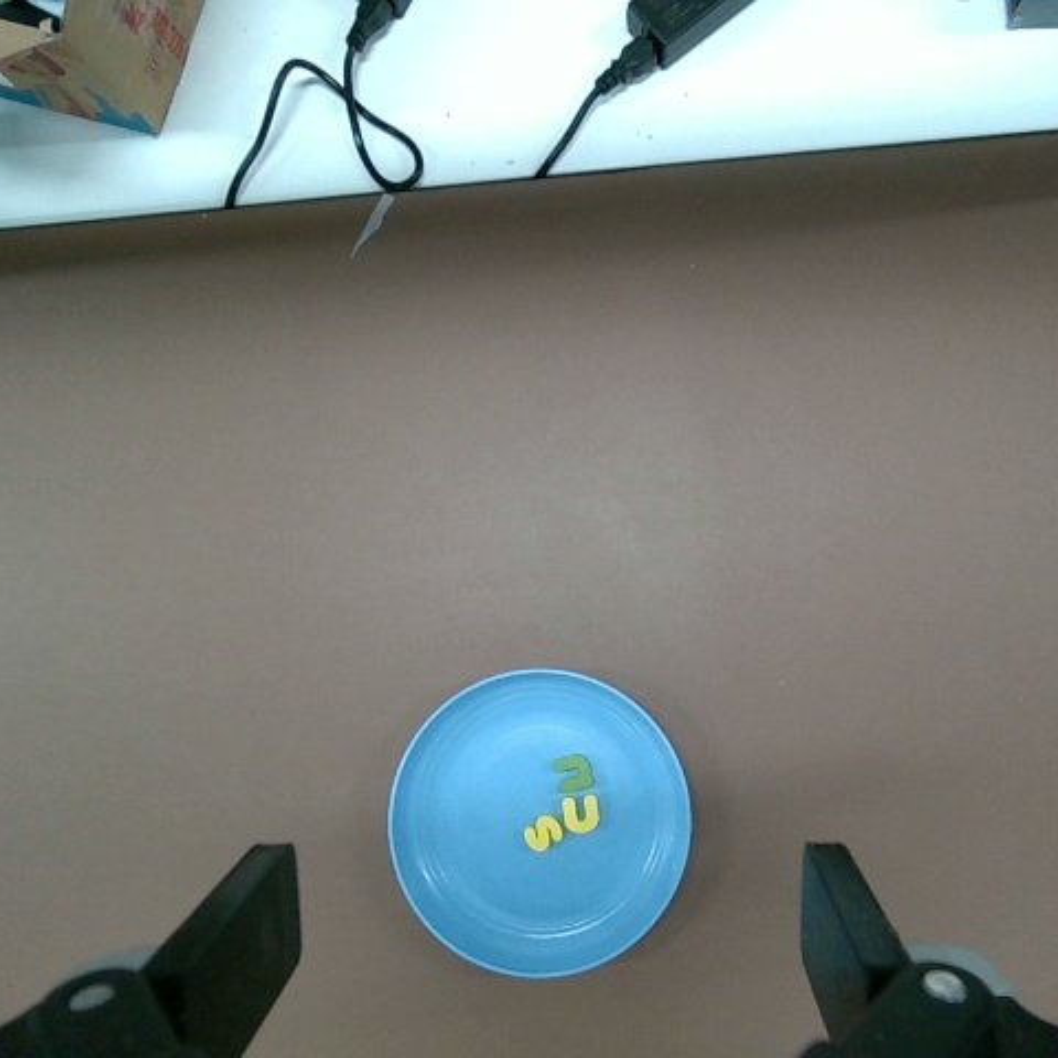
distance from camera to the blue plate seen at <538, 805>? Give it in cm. 57.7
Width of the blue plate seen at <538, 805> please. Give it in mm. 197
